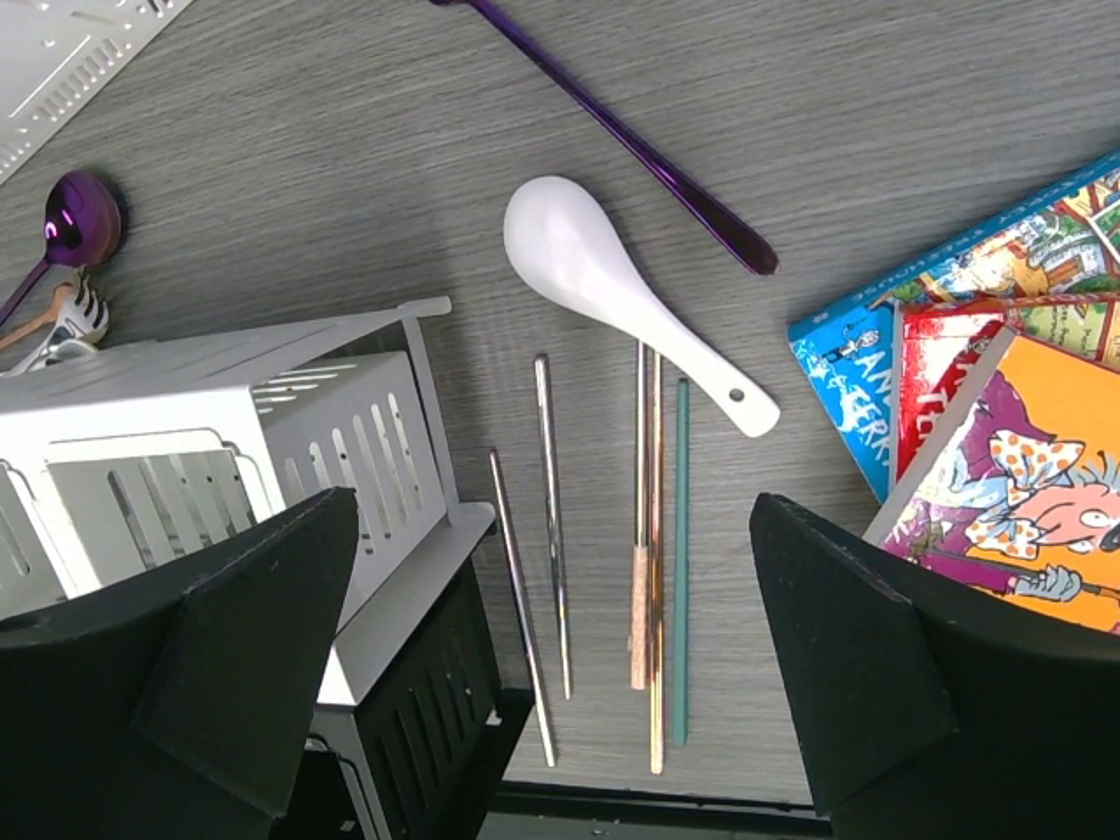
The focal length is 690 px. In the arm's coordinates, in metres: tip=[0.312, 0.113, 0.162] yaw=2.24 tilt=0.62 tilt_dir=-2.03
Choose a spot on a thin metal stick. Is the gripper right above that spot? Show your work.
Thin metal stick: pixel (496, 464)
Going straight down, the gripper lands at: (658, 357)
Error right in the picture: about -0.074 m
Error up in the picture: about -0.058 m
Picture right, in the arm's axes = (cos(yaw), sin(yaw)) = (cos(2.24), sin(2.24)) = (-0.620, 0.784)
Picture up, in the arm's axes = (-sin(yaw), cos(yaw)) = (-0.784, -0.620)
Move = error right * picture right + error up * picture up = -0.074 * (-0.620, 0.784) + (-0.058) * (-0.784, -0.620) = (0.091, -0.022) m
Target = tip + move = (0.312, 0.113) + (0.091, -0.022) = (0.403, 0.091) m
Length of the move = sqrt(0.091^2 + (-0.022)^2) = 0.094 m
Lined up (within 0.02 m)? 0.094 >= 0.02, so no
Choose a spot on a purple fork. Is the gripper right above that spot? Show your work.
Purple fork: pixel (725, 226)
Going straight down, the gripper lands at: (658, 357)
Error right in the picture: about 0.023 m
Error up in the picture: about 0.051 m
Picture right, in the arm's axes = (cos(yaw), sin(yaw)) = (cos(2.24), sin(2.24)) = (-0.620, 0.784)
Picture up, in the arm's axes = (-sin(yaw), cos(yaw)) = (-0.784, -0.620)
Move = error right * picture right + error up * picture up = 0.023 * (-0.620, 0.784) + 0.051 * (-0.784, -0.620) = (-0.054, -0.014) m
Target = tip + move = (0.312, 0.113) + (-0.054, -0.014) = (0.258, 0.099) m
Length of the move = sqrt((-0.054)^2 + (-0.014)^2) = 0.056 m
Lined up (within 0.02 m)? 0.056 >= 0.02, so no
